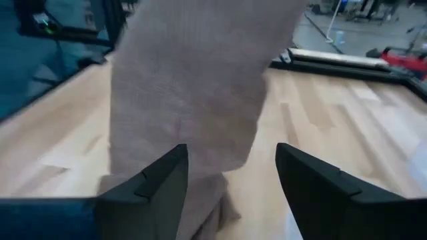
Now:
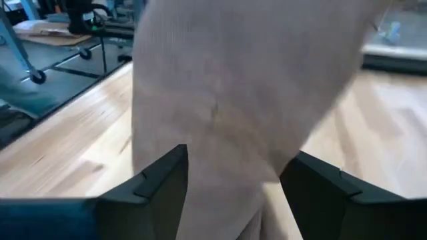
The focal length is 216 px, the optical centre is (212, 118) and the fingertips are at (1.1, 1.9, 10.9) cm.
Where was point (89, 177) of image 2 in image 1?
[53, 179]
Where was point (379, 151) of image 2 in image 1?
[318, 140]
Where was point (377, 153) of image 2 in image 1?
[316, 143]
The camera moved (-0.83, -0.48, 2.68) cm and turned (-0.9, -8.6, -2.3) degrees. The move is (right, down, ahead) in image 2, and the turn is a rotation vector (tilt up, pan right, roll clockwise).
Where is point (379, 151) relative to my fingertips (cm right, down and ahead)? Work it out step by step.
In image 1: (318, 140)
Lens distortion: small, but the parallax is too slight for a reliable depth
Depth by eye ≈ 27.3 cm
Right of the camera ≈ 21.4 cm
Down from the camera ≈ 4.2 cm
From the fingertips = (right, down, depth) - fingertips = (21.4, 4.2, 27.3) - (1.1, 1.9, 10.9) = (20.3, 2.3, 16.4) cm
If I closed now, would that point be between the fingertips? no
